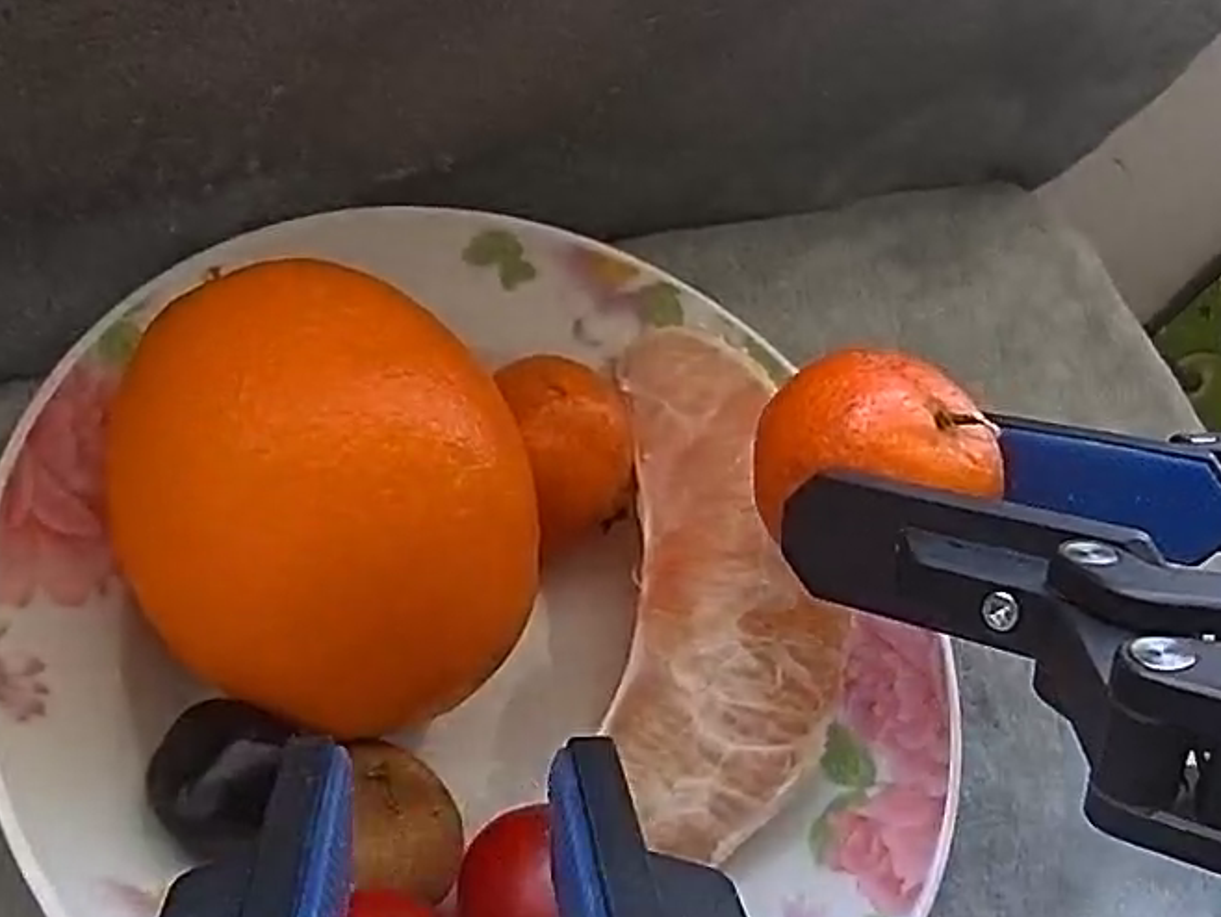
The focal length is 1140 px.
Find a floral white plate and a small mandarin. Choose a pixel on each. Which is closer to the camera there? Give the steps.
Floral white plate: pixel (58, 843), depth ≈ 15.2 cm
Small mandarin: pixel (568, 435), depth ≈ 20.6 cm
Comparison: 15.2 < 20.6
Closer to the camera: floral white plate
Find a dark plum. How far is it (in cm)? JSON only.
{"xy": [216, 769], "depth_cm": 16.2}
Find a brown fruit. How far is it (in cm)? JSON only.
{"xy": [411, 825], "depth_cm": 17.1}
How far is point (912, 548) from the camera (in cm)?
14.0
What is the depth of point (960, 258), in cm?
32.8
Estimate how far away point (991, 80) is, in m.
0.285
